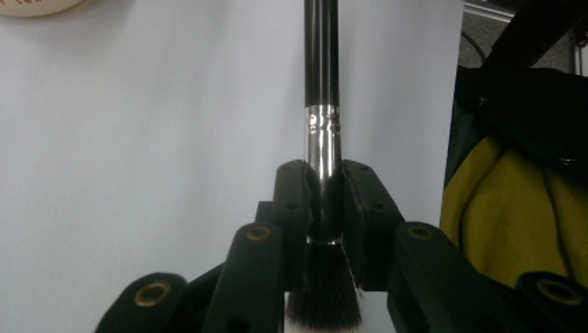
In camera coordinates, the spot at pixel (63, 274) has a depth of 0.16 m.
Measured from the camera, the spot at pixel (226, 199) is 0.18 m away.
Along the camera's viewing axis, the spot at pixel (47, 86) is 0.19 m out.
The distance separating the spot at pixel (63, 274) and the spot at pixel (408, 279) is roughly 0.18 m.
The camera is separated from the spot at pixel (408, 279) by 0.06 m.
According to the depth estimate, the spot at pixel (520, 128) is 0.26 m from the camera.
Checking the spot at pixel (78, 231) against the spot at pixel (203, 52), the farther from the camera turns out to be the spot at pixel (203, 52).
